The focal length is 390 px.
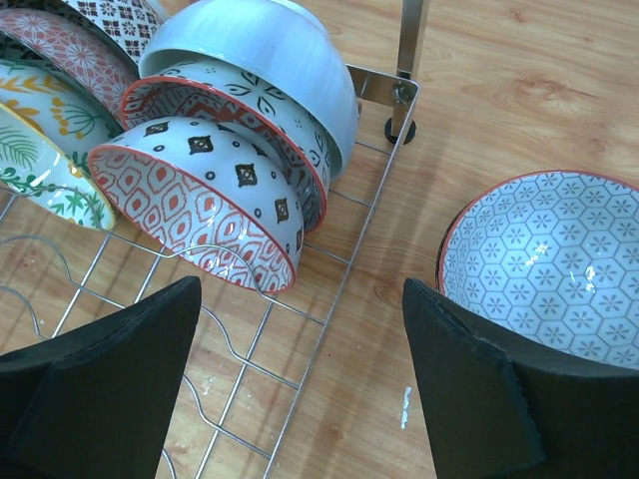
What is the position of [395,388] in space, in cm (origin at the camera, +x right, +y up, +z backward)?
(5.2, -10.0, -25.4)

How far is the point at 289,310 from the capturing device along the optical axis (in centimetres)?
27.6

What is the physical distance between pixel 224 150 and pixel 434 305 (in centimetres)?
10.4

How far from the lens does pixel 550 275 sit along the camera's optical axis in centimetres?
23.6

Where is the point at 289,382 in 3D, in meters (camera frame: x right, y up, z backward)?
(-0.019, -0.098, -0.261)

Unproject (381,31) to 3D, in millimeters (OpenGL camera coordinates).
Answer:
(56, 176, -330)

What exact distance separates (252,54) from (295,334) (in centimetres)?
18.3

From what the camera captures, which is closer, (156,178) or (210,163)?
(210,163)

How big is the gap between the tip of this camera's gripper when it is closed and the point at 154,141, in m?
0.083

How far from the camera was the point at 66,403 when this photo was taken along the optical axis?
71 millimetres

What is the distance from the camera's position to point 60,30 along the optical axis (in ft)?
0.648

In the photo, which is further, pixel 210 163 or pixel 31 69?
pixel 31 69

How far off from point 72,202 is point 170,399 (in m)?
0.214

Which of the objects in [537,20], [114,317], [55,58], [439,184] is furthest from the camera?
[537,20]

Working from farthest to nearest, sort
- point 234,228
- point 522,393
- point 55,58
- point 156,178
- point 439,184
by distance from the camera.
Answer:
point 439,184 → point 234,228 → point 156,178 → point 55,58 → point 522,393

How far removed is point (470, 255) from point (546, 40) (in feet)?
0.678

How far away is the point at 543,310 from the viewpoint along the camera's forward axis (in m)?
0.232

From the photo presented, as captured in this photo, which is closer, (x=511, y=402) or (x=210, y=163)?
(x=511, y=402)

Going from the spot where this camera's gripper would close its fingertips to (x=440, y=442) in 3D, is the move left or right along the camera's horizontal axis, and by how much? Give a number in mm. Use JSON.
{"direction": "right", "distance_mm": 41}

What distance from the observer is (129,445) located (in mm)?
96

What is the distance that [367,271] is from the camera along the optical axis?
278 mm

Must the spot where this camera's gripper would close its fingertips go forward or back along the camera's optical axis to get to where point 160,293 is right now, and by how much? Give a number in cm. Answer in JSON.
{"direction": "back", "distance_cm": 2.7}

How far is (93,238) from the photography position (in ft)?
1.015

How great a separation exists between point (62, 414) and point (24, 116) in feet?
0.558

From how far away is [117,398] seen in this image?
9.0cm

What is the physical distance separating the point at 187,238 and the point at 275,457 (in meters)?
0.154

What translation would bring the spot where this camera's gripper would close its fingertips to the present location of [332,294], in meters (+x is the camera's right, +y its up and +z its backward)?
(0.018, -0.021, -0.127)
